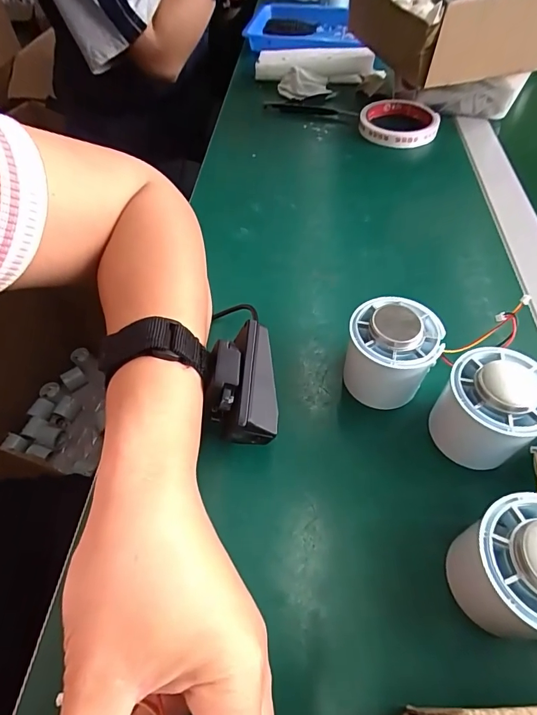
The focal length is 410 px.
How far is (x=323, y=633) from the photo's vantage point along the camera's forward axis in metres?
0.200

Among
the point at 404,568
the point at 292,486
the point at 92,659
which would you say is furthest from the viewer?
the point at 292,486

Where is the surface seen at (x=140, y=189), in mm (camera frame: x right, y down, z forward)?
(-88, -116, 281)

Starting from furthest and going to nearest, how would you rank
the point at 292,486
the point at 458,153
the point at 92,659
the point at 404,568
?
the point at 458,153, the point at 292,486, the point at 404,568, the point at 92,659

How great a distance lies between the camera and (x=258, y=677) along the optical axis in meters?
0.144

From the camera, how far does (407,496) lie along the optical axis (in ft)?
0.790

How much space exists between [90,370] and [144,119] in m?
0.665

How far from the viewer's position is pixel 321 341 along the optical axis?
30.5 cm

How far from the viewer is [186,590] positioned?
15.0 centimetres

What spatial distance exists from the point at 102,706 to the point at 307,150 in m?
0.510

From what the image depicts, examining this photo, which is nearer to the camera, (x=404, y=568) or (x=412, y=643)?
(x=412, y=643)

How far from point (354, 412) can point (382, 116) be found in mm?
430

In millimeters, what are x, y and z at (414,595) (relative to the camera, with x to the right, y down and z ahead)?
(75, 122, 209)

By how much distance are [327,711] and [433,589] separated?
0.248ft

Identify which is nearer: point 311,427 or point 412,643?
point 412,643

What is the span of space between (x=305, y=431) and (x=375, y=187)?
11.22 inches

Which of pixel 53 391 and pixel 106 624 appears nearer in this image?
pixel 106 624

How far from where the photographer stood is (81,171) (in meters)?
0.261

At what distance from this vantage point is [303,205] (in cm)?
40.9

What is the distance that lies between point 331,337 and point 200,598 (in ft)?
0.663

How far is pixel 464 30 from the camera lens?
36.4 centimetres

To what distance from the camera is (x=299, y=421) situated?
0.872ft

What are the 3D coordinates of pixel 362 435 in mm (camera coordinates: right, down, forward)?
(61, 51, 265)
